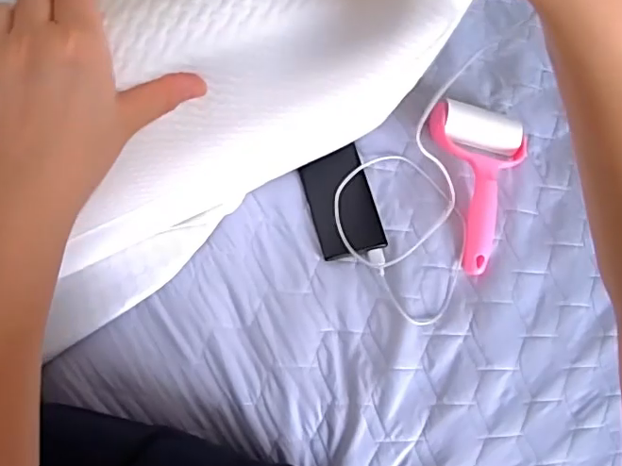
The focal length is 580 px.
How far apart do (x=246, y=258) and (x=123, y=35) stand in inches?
13.09

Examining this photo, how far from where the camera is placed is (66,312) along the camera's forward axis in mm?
522

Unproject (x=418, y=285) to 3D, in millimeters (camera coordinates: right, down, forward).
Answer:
(111, 53, 590)

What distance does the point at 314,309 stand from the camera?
57.3 centimetres

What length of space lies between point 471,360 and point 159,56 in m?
0.45

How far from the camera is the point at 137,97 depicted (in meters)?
0.28

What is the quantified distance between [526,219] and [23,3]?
0.57 meters

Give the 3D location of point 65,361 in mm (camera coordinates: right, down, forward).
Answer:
(-240, 127, 525)

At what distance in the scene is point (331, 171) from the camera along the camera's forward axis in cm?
61.2

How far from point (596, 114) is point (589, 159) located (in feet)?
0.11

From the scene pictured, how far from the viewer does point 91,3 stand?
0.26 m

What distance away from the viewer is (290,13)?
29.2 cm

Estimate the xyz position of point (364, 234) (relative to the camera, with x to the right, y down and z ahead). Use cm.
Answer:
(5.5, 0.2, 59.3)

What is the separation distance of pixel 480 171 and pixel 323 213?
182 mm

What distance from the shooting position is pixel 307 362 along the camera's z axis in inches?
21.95

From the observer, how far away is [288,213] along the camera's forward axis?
0.60 m

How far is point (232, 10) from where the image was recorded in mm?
280
